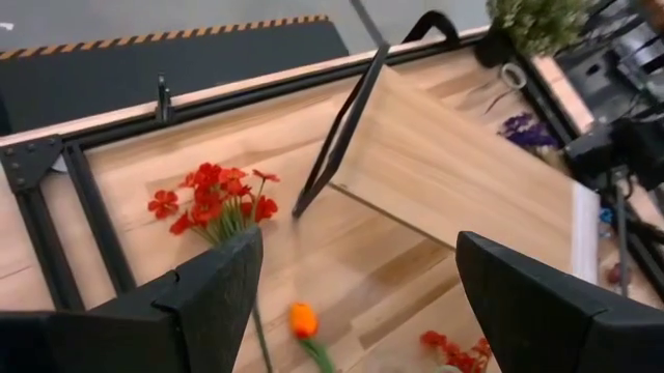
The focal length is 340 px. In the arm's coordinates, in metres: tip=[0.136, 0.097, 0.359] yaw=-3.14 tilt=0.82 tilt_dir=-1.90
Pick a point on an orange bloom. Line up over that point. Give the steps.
Orange bloom: pixel (303, 315)
Going straight down, the gripper lands at: (247, 313)
Gap right in the image ≈ 0.067 m
Gap up in the image ≈ -0.002 m
Image right, in the arm's axes = (cos(yaw), sin(yaw)) = (cos(-3.14), sin(-3.14)) = (-1.000, -0.002)
Image up, in the arm's axes = (-sin(yaw), cos(yaw)) = (0.002, -1.000)
Move = gap right × image right + gap up × image up = 0.067 × (-1.000, -0.002) + (-0.002) × (0.002, -1.000) = (-0.067, 0.002) m
Goal = tip + move = (0.136, 0.097) + (-0.067, 0.002) = (0.069, 0.099) m
Length of the move = √((-0.067)² + 0.002²) = 0.067 m
Lined up to begin with (within 0.02 m)? 0.067 ≥ 0.02, so no
